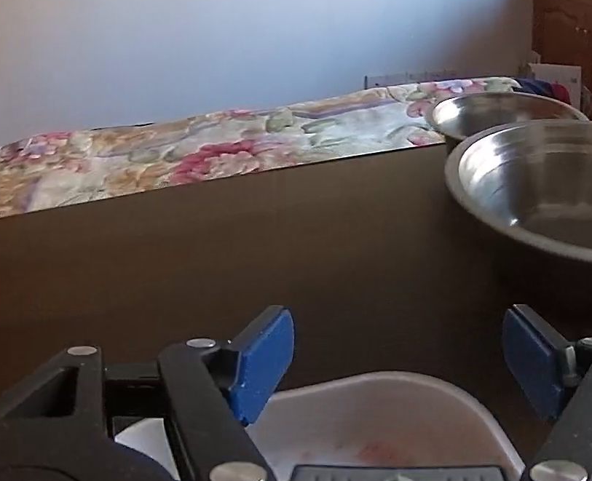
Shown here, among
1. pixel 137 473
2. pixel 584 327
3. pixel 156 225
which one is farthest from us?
pixel 156 225

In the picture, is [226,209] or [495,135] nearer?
[495,135]

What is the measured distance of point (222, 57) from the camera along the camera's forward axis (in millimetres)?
2004

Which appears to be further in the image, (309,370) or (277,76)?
(277,76)

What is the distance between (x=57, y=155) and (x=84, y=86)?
0.886m

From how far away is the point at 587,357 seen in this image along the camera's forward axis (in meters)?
0.089

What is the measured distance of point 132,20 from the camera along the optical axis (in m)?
1.884

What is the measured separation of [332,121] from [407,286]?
41.07 inches

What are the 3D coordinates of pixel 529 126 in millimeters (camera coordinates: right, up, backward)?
(153, 75, -329)

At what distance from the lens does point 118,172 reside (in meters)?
1.166

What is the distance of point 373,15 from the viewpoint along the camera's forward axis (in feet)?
6.520

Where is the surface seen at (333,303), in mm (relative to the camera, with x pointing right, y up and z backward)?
(20, -34, -295)

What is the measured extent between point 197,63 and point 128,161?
3.061 ft

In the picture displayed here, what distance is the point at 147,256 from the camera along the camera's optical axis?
1.170 feet

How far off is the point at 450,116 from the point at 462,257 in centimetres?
15.8

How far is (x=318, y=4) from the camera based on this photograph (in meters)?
1.945

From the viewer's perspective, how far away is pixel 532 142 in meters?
0.330

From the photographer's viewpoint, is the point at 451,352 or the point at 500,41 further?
the point at 500,41

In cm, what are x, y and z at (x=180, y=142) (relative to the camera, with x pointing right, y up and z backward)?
(-28.0, 22.7, -127.4)

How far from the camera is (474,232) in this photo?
0.338 m

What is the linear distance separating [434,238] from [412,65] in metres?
1.942

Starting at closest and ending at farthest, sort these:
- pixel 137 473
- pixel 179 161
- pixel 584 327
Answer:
pixel 137 473 → pixel 584 327 → pixel 179 161

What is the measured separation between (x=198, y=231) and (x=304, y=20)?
70.90 inches
